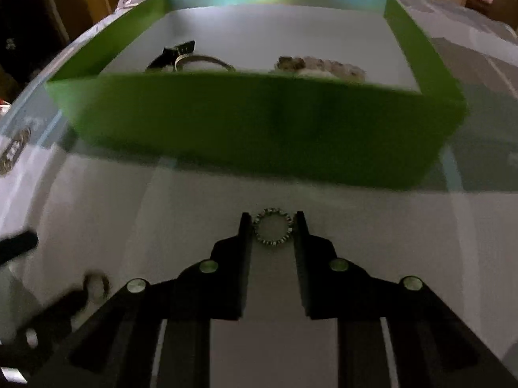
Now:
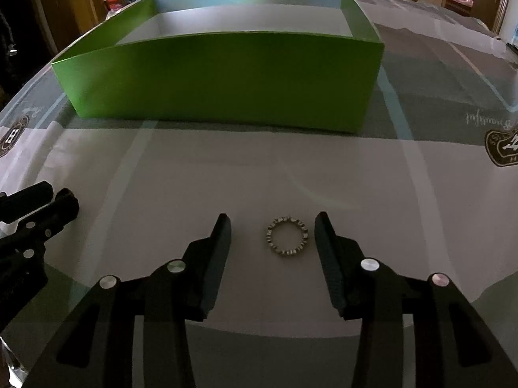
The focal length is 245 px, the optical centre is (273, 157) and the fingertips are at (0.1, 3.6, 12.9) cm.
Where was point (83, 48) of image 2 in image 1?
[83, 60]
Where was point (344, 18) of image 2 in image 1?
[391, 32]
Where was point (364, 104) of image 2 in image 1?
[425, 164]
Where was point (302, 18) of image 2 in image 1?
[336, 24]
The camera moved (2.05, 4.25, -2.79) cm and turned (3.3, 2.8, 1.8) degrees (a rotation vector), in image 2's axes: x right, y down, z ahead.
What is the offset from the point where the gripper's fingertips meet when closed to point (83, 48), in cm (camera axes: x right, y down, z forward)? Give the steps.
Match in image 1: (83, 60)
Lens distortion: too large to triangulate
Depth by eye ≈ 17.4 cm
Right of the camera ≈ -19.5 cm
Down from the camera ≈ -11.2 cm
Offset = (right, down, depth) - fingertips = (-19.5, -11.2, 17.4) - (0.1, 3.6, 12.9) = (-19.6, -14.8, 4.5) cm
If I closed now, would that point be between the fingertips? no
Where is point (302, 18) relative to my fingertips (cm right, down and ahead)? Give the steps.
Match in image 1: (336, 24)
Lens distortion: too large to triangulate
Depth by eye ≈ 27.5 cm
Right of the camera ≈ 3.6 cm
Down from the camera ≈ -17.8 cm
Offset = (right, down, depth) - fingertips = (3.6, -17.8, 27.5) - (0.1, 3.6, 12.9) = (3.5, -21.4, 14.6) cm
If I closed now, would that point be between the fingertips? no
